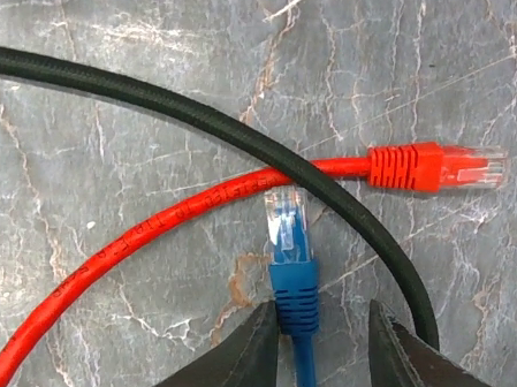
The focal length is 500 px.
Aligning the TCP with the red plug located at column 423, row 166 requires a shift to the right.
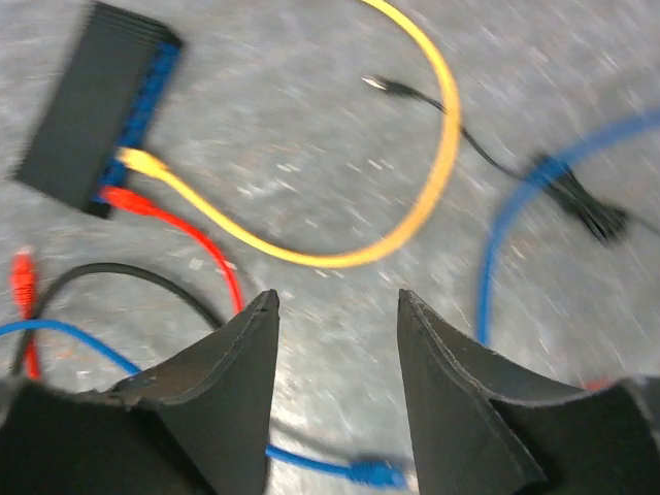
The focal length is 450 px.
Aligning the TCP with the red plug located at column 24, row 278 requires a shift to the left.
